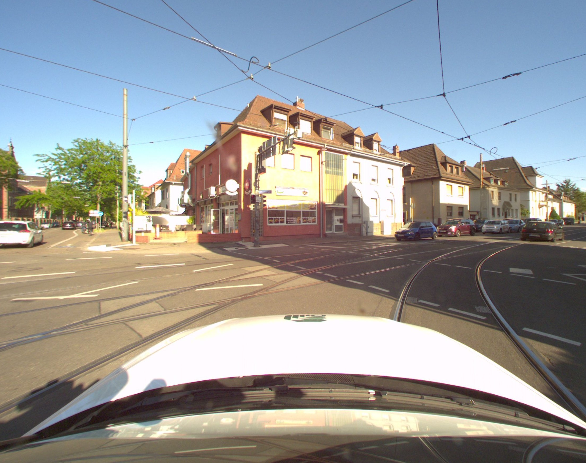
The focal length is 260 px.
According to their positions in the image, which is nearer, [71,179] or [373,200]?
[373,200]

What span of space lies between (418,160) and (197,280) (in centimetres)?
3837

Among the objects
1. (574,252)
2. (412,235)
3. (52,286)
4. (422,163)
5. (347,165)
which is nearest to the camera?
(52,286)

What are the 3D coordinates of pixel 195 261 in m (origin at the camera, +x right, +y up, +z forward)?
(-3.78, -1.15, 10.20)

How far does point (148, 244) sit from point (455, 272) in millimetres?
16674

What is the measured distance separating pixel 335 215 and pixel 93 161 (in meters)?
44.7

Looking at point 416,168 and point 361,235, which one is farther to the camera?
point 416,168

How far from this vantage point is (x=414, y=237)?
59.6ft

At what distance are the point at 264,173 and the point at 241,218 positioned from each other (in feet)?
11.4

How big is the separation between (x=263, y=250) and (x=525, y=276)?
1063 cm

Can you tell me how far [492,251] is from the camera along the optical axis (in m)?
11.5

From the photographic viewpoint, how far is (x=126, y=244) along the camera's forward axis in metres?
18.1

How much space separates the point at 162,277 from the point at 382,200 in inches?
888

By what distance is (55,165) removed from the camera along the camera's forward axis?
39.2 metres

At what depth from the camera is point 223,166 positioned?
1982 cm

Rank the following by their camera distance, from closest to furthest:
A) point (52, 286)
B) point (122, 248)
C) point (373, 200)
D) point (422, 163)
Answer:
1. point (52, 286)
2. point (122, 248)
3. point (373, 200)
4. point (422, 163)

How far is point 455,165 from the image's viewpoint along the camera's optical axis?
3465cm

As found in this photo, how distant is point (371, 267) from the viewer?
26.2ft

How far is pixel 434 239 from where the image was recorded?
1911cm

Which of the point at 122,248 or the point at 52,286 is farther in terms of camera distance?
the point at 122,248

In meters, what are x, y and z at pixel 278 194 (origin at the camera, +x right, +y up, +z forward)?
(-1.01, 2.67, 18.47)

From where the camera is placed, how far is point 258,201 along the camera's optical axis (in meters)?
15.6

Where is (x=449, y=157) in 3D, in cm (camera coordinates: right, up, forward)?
(2185, 1015, 3448)
